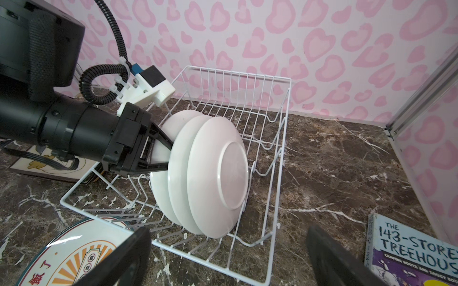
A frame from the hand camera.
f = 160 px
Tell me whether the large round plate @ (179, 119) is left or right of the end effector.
Left
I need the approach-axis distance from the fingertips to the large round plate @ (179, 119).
0.188 meters
